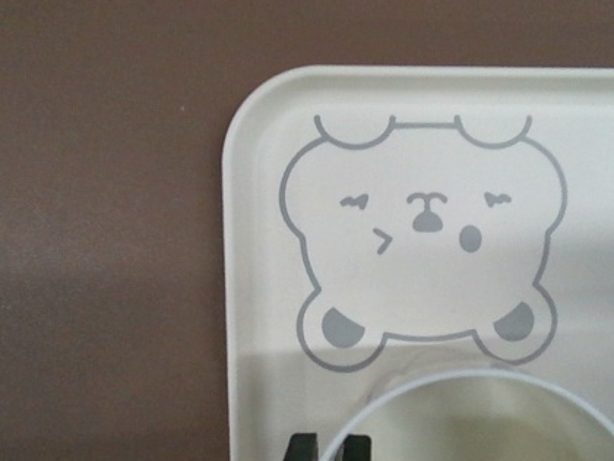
**Question:** From this vantage point, how far off is the spot at pixel (538,229)?
(A) 578 millimeters
(B) 984 millimeters
(C) 339 millimeters
(D) 199 millimeters
**Answer:** (D) 199 millimeters

**Question:** What is the depth value of the spot at pixel (477,10)?
(A) 26 millimeters
(B) 52 millimeters
(C) 104 millimeters
(D) 208 millimeters
**Answer:** (D) 208 millimeters

**Question:** Does the spot at pixel (32,158) fall at a range of less than 100 millimeters from the camera?
(A) No
(B) Yes
**Answer:** (A) No

**Question:** Work out how far the spot at pixel (312,253) is from the camera's viewpoint.
(A) 200 millimeters
(B) 131 millimeters
**Answer:** (A) 200 millimeters

**Question:** The spot at pixel (553,271) is how far from the camera?
(A) 198 millimeters
(B) 314 millimeters
(C) 125 millimeters
**Answer:** (A) 198 millimeters

**Question:** Taking 90 millimeters as the threshold, is the spot at pixel (509,193) beyond it from the camera?
(A) Yes
(B) No
**Answer:** (A) Yes

